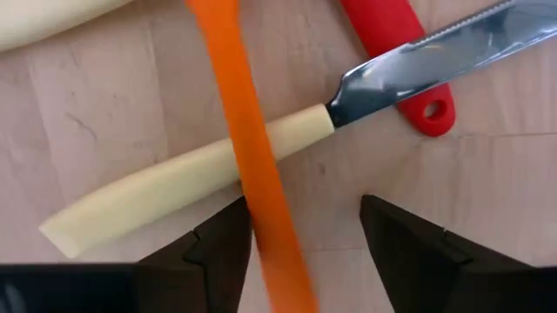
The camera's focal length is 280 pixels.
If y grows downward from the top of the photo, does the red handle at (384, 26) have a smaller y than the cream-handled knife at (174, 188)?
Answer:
Yes
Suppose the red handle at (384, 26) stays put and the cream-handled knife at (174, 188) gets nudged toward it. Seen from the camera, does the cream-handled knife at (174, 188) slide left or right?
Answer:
Right
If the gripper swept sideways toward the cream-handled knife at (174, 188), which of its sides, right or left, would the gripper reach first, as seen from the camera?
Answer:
Right
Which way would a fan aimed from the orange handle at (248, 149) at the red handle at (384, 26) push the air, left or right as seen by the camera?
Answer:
Right
